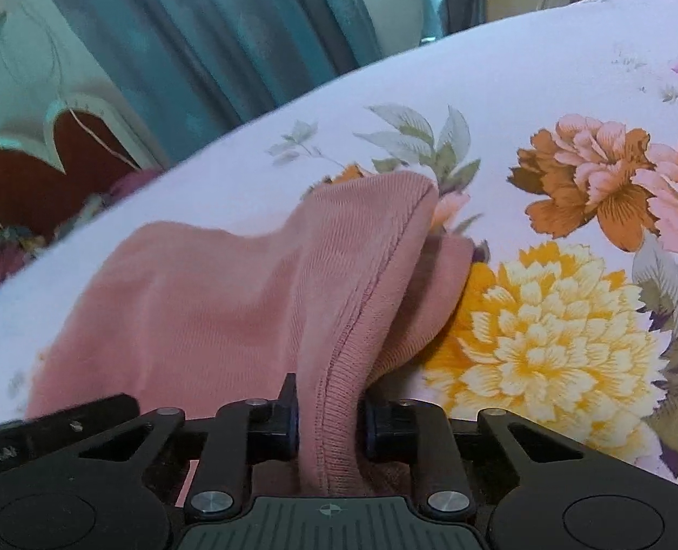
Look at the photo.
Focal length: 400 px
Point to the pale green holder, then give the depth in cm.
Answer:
I don't see the pale green holder anywhere in the frame.
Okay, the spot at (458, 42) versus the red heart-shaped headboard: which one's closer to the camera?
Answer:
The spot at (458, 42).
